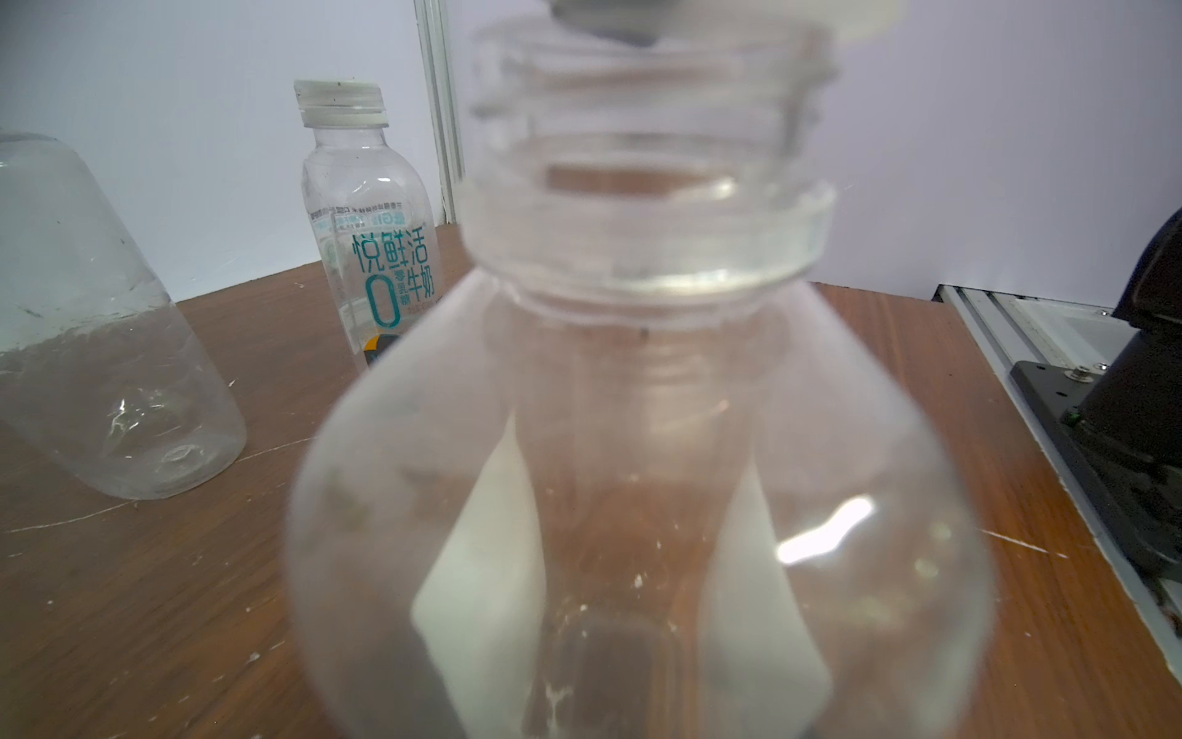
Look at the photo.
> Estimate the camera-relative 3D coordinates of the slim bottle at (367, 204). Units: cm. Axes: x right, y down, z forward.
(-12.0, -9.8, 22.0)
